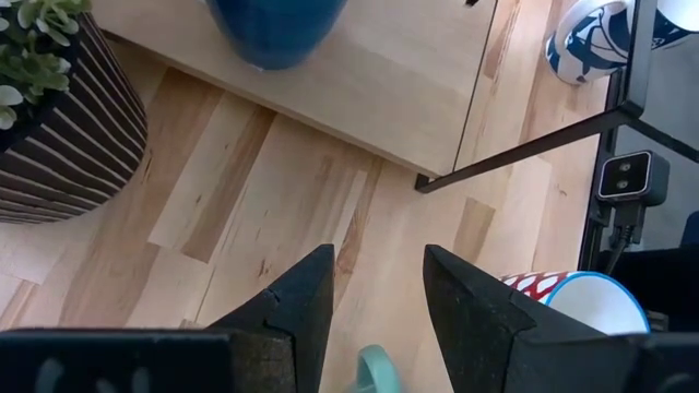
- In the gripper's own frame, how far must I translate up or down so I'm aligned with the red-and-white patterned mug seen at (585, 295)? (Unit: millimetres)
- 81 mm down
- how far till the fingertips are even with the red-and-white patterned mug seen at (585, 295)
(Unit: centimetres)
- 9.7 cm
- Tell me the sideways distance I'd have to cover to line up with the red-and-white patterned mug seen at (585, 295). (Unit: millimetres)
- 141 mm right
